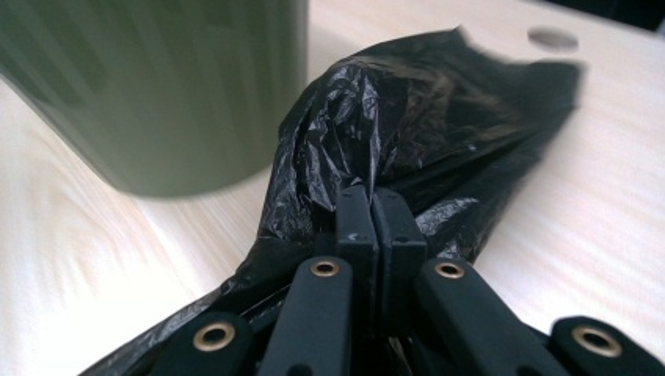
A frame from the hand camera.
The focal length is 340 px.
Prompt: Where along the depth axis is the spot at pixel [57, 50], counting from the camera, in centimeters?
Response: about 12.1 cm

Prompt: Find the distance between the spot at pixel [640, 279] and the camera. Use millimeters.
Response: about 166 mm

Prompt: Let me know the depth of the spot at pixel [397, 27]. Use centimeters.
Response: about 35.1 cm

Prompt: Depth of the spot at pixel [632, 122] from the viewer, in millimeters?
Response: about 246 mm

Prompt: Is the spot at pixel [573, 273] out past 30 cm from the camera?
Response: no

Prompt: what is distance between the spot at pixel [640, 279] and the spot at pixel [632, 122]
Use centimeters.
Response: about 13.9 cm

